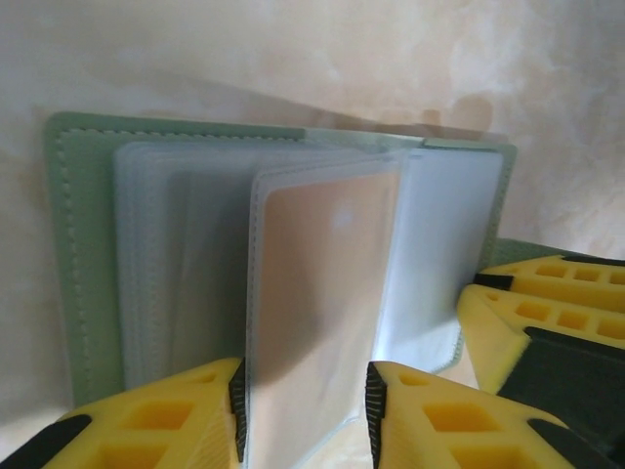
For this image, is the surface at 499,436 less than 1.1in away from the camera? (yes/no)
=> No.
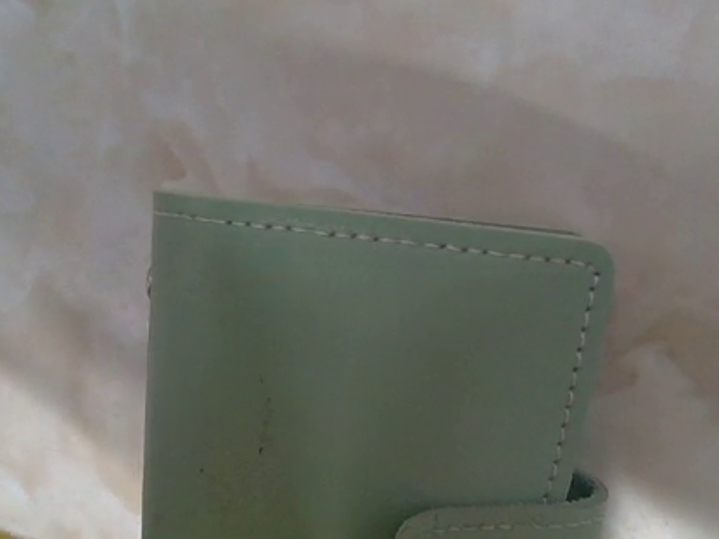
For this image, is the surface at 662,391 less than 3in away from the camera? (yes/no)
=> No.
